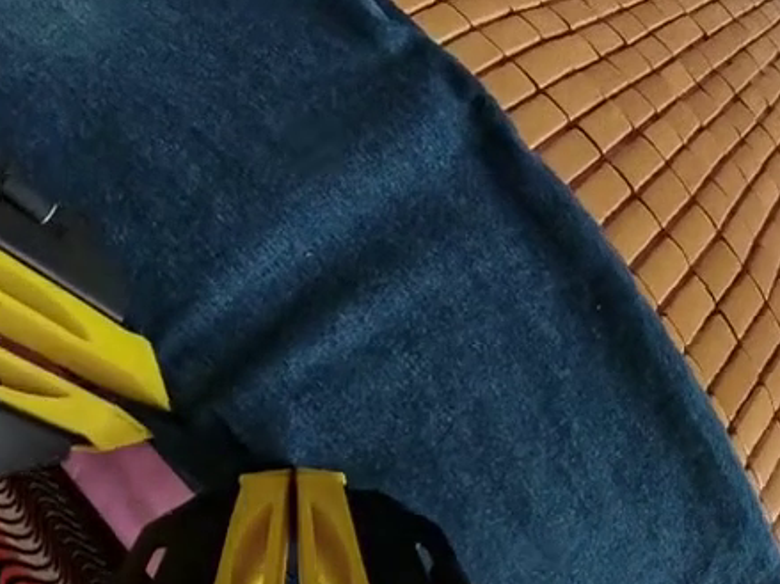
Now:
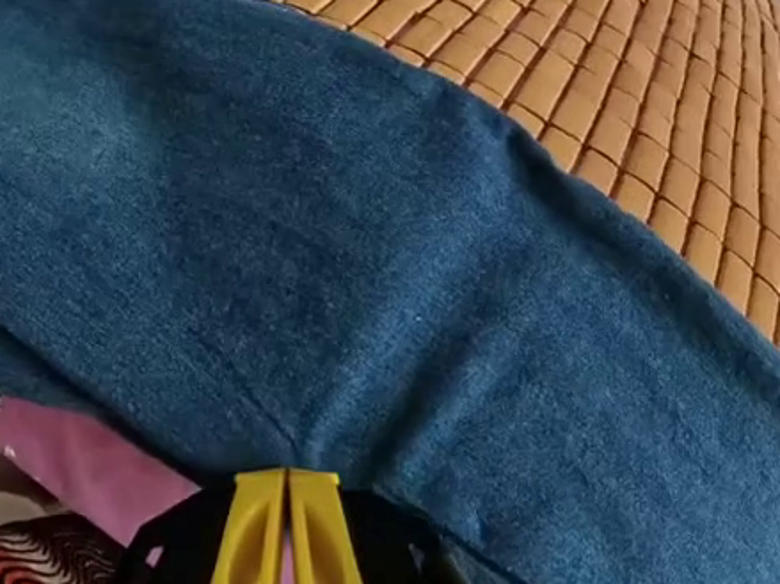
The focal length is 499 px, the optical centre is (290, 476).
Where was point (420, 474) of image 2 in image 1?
[253, 409]
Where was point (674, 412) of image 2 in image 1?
[565, 430]
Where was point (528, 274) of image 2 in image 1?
[446, 238]
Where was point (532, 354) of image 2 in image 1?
[420, 320]
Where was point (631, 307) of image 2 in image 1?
[551, 309]
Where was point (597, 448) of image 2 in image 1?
[462, 437]
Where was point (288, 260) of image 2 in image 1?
[195, 164]
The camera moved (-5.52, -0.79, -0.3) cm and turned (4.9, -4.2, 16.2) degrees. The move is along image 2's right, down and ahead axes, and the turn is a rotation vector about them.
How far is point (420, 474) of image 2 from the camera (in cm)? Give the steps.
Same point in image 1: (253, 409)
Lens distortion: small
Corrected for the turn = (253, 409) rotated by (-4.9, 4.2, -16.2) degrees = (278, 459)
Parallax in x = 278 - 420 = -142 px
Pixels from centre = 278 - 290 = -12 px
Depth = (focal length · move right - pixels from centre · move ahead) / parallax = (499 · (-5.52) - (-12) · (-0.3)) / (-142) = (-2754.48 - 3.6) / (-142) = -2758.08 / (-142) = 19.4 cm
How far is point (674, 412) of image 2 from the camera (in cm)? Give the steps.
Same point in image 1: (565, 430)
Lens distortion: too large to triangulate
Depth by eye ≈ 19.2 cm
